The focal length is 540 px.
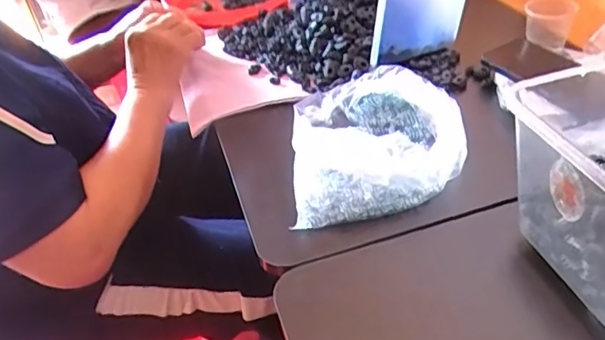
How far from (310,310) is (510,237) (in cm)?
20.2

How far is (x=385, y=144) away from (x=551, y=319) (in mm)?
212

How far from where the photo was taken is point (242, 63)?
81.8cm

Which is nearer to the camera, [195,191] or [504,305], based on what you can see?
[504,305]

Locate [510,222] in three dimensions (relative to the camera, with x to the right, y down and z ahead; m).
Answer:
(0.198, 0.050, 0.515)

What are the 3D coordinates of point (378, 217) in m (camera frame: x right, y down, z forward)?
(0.074, 0.046, 0.524)

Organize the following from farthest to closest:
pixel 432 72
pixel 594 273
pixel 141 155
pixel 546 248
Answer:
1. pixel 432 72
2. pixel 141 155
3. pixel 546 248
4. pixel 594 273

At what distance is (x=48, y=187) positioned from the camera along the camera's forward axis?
22.09 inches

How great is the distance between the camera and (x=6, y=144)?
526mm

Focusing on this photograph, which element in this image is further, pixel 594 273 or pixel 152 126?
pixel 152 126

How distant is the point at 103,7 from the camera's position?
68.98 inches

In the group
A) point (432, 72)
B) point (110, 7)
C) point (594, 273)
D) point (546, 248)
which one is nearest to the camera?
point (594, 273)

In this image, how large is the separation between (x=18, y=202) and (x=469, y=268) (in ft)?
1.46

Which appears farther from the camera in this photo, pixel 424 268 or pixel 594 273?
pixel 424 268

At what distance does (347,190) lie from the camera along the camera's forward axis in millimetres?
528

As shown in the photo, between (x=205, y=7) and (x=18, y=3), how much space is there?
102.9cm

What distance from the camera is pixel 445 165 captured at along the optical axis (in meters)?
0.54

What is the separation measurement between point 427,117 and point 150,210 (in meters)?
0.52

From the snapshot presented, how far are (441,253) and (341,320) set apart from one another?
117 millimetres

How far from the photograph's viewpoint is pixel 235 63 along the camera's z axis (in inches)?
31.99

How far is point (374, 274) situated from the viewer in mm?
469

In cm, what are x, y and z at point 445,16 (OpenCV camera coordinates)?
(19.6, -21.1, 74.4)

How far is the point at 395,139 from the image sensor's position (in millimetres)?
514
